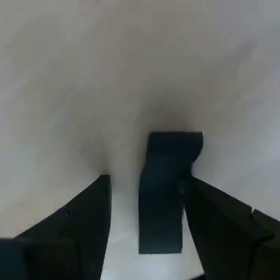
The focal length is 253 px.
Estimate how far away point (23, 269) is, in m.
0.036
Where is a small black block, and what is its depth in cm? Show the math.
Location: (163, 190)
Endpoints: (139, 187), (182, 195)
Size in pixels = sqrt((182 - 139)**2 + (195 - 187)**2) = 44 px
Actual size ~ 1.8 cm
Depth = focal length * actual size / size in pixels = 253 * 1.8 / 44 = 10.4 cm
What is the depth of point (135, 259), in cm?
12.8
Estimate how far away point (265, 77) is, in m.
0.087
